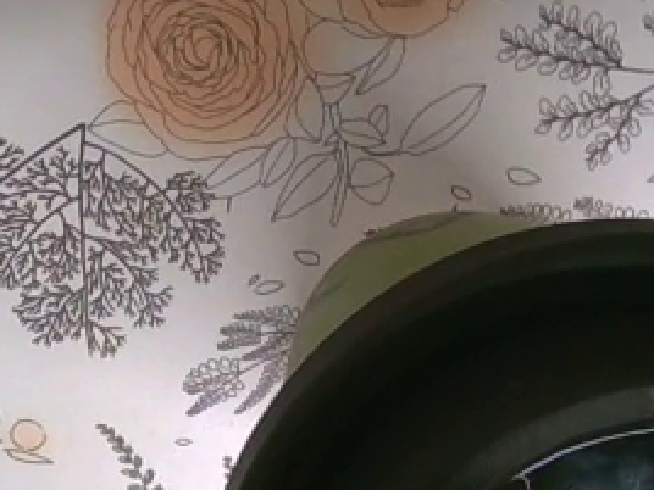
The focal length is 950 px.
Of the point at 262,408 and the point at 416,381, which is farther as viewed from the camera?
the point at 262,408

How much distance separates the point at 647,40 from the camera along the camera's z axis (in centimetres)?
19.7

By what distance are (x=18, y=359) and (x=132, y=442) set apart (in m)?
0.030

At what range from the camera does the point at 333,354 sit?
0.092 m

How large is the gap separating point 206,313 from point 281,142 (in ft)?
0.129

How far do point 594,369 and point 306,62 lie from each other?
0.123m

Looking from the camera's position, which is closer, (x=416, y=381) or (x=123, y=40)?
(x=416, y=381)

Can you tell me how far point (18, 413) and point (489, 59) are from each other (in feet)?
0.406

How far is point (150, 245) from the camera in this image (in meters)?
0.198

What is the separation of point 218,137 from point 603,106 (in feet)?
0.260

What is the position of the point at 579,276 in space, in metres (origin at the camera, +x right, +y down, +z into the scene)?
(0.024, 0.003, 0.091)

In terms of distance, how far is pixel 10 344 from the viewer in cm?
20.0

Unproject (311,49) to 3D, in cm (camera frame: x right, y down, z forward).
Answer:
(-0.3, -3.8, 19.3)

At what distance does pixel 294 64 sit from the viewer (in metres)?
0.194

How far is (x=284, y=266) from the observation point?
0.201 metres

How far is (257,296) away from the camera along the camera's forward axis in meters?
0.202

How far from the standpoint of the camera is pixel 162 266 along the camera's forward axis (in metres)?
0.199

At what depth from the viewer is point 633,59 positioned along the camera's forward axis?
0.648ft

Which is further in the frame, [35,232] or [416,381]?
[35,232]

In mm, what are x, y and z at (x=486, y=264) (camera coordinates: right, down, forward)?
(15, 2, 92)

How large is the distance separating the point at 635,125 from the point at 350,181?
0.198 ft
